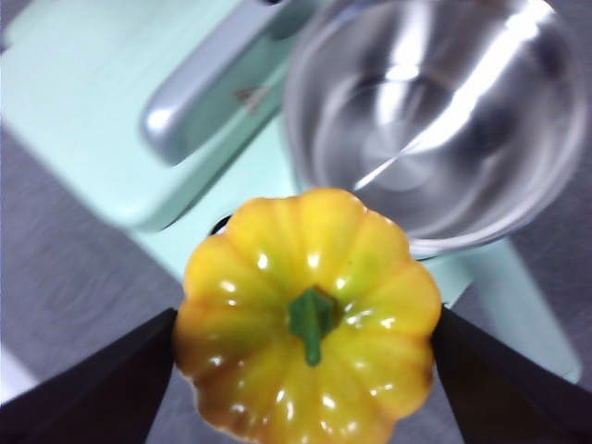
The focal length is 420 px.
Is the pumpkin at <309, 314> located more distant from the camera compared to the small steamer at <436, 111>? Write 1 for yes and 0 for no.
0
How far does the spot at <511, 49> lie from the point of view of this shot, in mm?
231 mm
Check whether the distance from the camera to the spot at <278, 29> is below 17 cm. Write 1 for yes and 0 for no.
0
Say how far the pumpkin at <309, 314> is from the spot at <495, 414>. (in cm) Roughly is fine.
4 cm
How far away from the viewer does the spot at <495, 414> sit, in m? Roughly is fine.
0.09 m
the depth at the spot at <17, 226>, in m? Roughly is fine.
0.36 m
